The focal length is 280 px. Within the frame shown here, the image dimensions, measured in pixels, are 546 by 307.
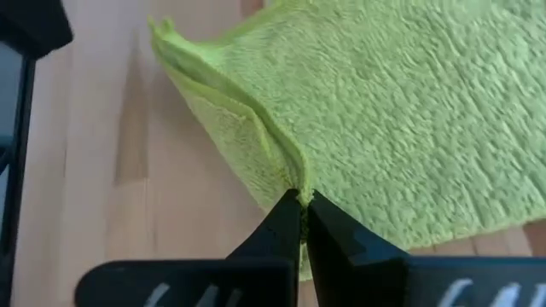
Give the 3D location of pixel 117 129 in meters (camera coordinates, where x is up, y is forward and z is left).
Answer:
(0.018, 0.192, 0.109)

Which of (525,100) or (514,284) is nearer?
(514,284)

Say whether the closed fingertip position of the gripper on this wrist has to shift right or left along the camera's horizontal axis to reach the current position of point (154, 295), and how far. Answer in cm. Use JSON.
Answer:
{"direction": "left", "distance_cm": 2.6}

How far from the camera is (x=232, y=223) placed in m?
0.147

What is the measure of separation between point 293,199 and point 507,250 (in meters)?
0.088

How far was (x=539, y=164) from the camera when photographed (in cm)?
10.7

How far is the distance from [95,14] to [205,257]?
22.0 cm

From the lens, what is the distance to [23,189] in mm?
214

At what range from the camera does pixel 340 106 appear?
0.138 m

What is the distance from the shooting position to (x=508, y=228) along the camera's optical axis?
10.8 cm

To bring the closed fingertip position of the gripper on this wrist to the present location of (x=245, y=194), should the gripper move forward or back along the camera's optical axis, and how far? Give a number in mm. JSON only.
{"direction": "forward", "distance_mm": 40}

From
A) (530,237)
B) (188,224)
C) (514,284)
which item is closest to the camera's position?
(514,284)

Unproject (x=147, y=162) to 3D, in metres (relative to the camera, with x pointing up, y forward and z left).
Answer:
(-0.005, 0.176, 0.081)

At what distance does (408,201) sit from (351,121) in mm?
45

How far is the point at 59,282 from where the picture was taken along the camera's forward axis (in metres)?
0.181

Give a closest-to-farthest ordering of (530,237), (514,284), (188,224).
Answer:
(514,284)
(530,237)
(188,224)

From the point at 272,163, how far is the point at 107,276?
0.337ft

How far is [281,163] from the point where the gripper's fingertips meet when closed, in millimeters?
31

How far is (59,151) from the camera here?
209mm

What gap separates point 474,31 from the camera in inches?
4.85

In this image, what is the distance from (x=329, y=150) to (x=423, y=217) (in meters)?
0.050

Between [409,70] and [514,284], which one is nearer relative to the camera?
[514,284]

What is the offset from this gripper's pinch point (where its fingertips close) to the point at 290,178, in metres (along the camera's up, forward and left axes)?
(0.007, 0.022, 0.002)

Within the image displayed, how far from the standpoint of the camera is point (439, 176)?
0.118m

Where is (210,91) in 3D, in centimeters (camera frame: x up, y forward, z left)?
(3.4, 15.0, 3.4)

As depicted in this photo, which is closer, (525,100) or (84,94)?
(525,100)

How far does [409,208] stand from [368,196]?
0.018 m
